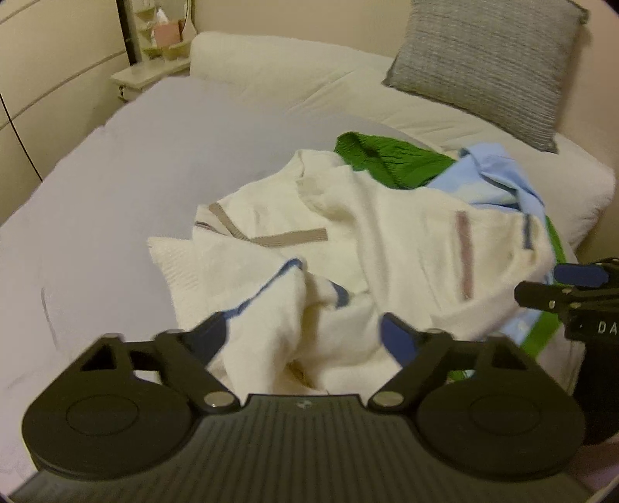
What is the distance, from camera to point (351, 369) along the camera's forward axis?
1.208 ft

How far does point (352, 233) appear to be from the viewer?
423 mm

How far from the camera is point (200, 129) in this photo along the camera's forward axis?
2.044 ft

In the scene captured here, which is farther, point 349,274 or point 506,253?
point 349,274

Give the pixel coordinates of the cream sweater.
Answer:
(348,248)

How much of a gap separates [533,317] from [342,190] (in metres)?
0.336

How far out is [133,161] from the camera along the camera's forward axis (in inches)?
22.18

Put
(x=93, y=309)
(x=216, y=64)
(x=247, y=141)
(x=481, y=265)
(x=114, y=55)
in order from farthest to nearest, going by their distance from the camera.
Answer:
1. (x=114, y=55)
2. (x=216, y=64)
3. (x=247, y=141)
4. (x=93, y=309)
5. (x=481, y=265)

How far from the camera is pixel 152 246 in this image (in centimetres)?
37.8

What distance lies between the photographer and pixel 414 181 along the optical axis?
0.482m

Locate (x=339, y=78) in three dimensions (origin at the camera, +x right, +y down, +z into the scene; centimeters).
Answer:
(8.5, -43.1, 64.2)

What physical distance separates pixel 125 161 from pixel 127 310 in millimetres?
390

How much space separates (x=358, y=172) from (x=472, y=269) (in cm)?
25.4

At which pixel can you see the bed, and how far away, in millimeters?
(163,155), 567 millimeters

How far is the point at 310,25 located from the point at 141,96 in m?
0.611

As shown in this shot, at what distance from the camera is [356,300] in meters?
0.349

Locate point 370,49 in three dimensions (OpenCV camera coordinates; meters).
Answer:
(0.181, -0.553, 0.654)

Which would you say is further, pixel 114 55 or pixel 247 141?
pixel 114 55

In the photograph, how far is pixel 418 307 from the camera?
1.052ft
